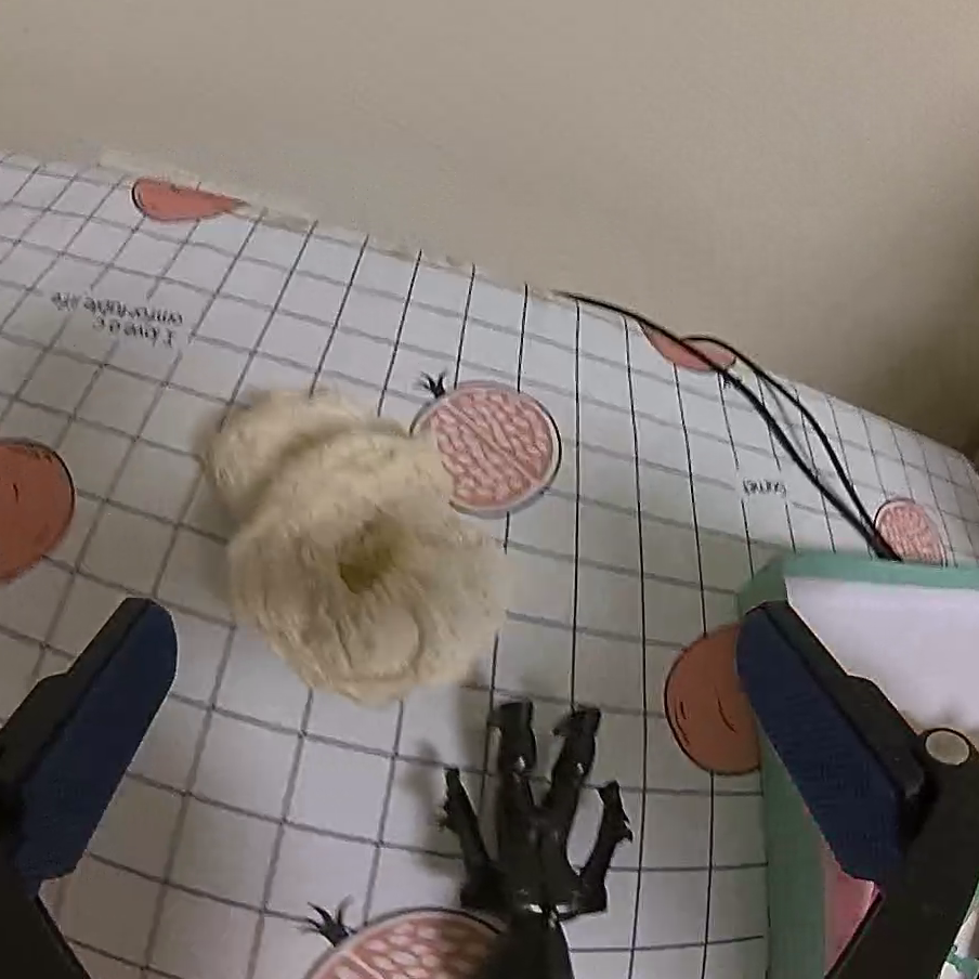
<question>width check, the cream scrunchie vs 0.2 metres: is it wider</question>
<answer>no</answer>
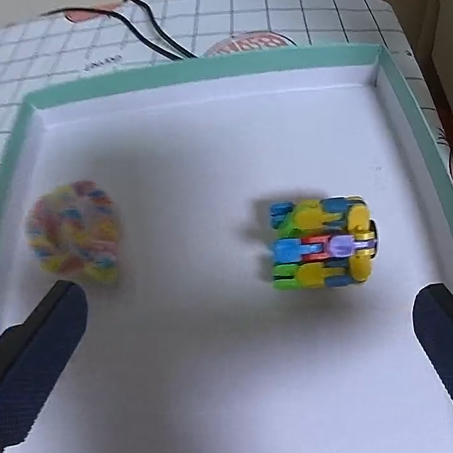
<question>width check, the multicoloured block toy vs 0.03 metres: is it wider</question>
<answer>yes</answer>
